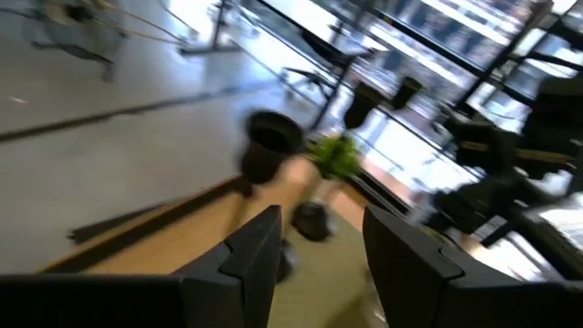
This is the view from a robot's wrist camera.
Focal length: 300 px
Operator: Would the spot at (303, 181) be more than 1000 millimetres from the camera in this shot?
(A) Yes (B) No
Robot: (B)
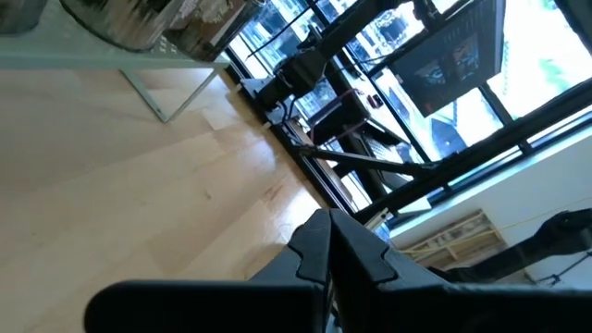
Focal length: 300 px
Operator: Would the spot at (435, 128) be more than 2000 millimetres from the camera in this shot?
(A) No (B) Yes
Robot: (B)
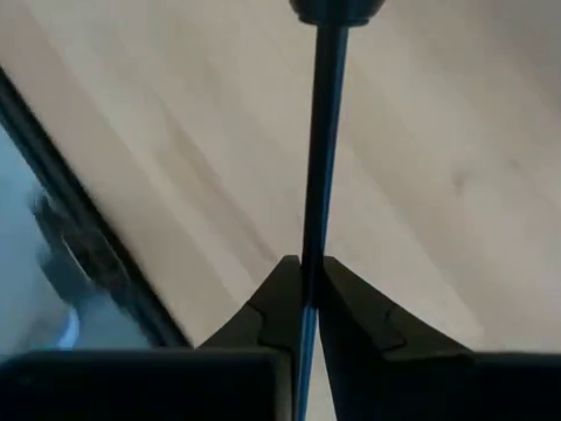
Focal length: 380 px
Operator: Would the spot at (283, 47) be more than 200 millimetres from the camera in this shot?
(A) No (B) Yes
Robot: (B)
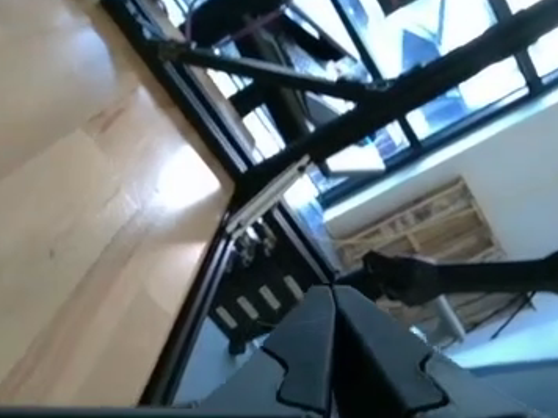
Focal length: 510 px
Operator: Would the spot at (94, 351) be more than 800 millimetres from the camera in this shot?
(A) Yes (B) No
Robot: (B)
